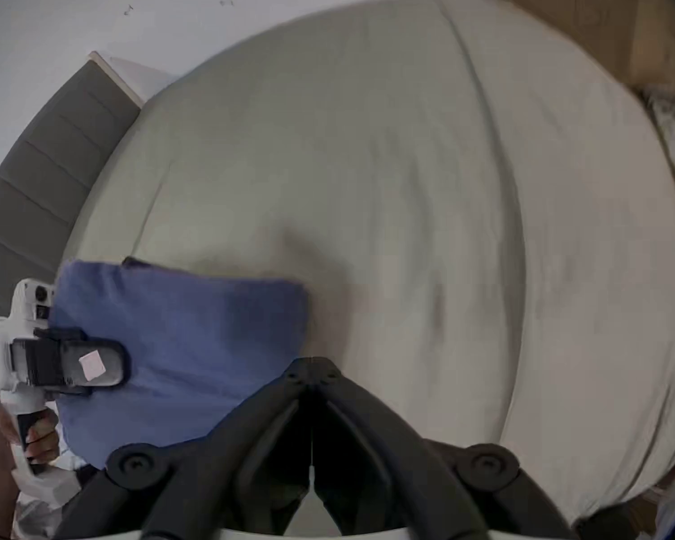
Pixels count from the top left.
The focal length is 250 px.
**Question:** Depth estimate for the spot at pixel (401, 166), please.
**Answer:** 23 cm

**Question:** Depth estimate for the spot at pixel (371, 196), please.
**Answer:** 23 cm

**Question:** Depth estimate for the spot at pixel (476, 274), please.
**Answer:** 18 cm

